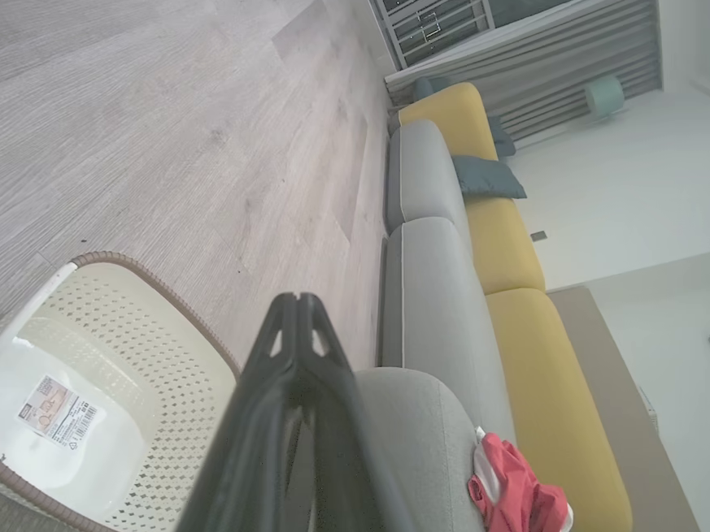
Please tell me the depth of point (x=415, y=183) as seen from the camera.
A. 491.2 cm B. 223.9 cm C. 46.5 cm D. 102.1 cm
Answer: B
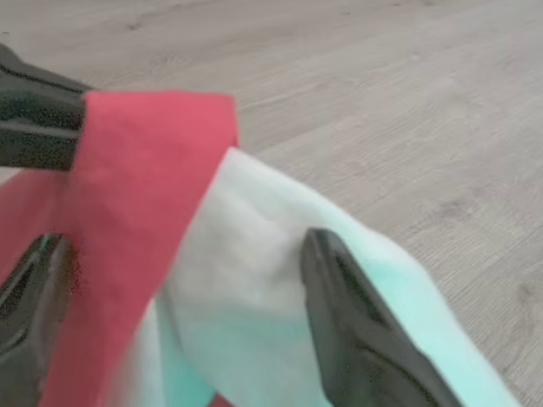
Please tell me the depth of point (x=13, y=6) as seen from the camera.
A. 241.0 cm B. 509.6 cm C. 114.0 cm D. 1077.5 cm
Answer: C
